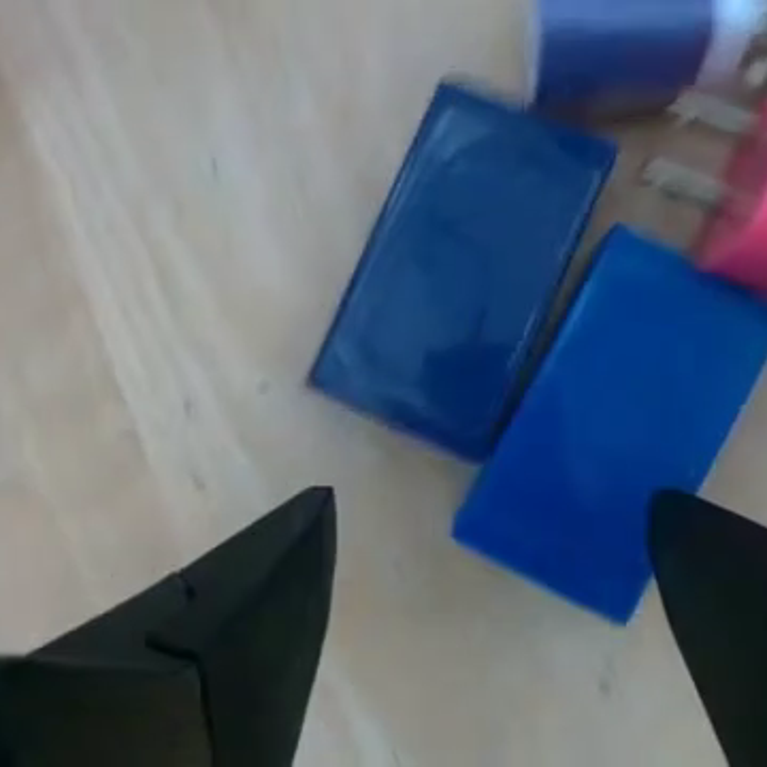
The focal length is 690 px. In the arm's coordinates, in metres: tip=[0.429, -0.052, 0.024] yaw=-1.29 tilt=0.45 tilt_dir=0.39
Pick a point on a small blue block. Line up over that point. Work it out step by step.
Small blue block: pixel (618, 429)
Where the gripper would land: (489, 505)
Gap right in the image ≈ 0.021 m
Gap up in the image ≈ 0.013 m
Image right, in the arm's axes = (cos(yaw), sin(yaw)) = (cos(-1.29), sin(-1.29)) = (0.277, -0.961)
Image up, in the arm's axes = (-sin(yaw), cos(yaw)) = (0.961, 0.277)
Move = gap right × image right + gap up × image up = 0.021 × (0.277, -0.961) + 0.013 × (0.961, 0.277) = (0.018, -0.017) m
Goal = tip + move = (0.429, -0.052) + (0.018, -0.017) = (0.447, -0.069) m
Length of the move = √(0.018² + (-0.017)²) = 0.025 m
Lined up to begin with (within 0.02 m)? 0.025 ≥ 0.02, so no
